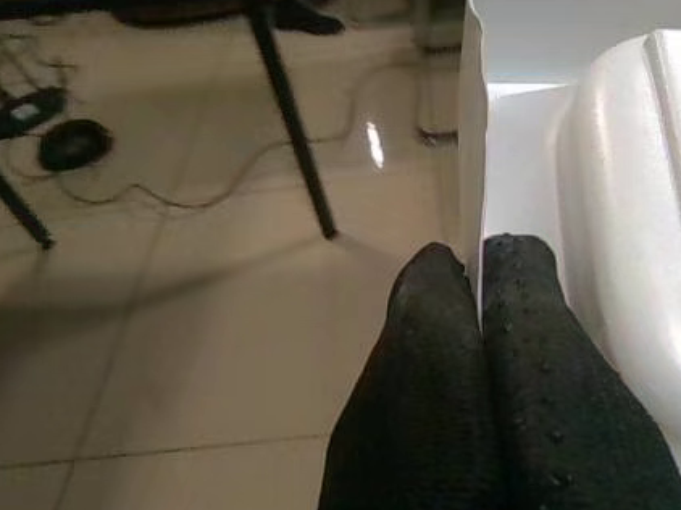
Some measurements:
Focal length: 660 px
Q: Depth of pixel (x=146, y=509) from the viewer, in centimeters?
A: Close to 99.6 centimeters.
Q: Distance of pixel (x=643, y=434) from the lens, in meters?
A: Close to 0.061 meters.
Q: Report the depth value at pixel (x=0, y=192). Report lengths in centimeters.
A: Looks like 126.8 centimeters.
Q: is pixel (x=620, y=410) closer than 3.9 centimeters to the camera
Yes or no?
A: No
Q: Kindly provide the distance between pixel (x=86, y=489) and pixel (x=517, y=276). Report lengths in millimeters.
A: About 1087 millimeters apart.
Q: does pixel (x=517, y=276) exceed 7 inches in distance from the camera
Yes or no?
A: No
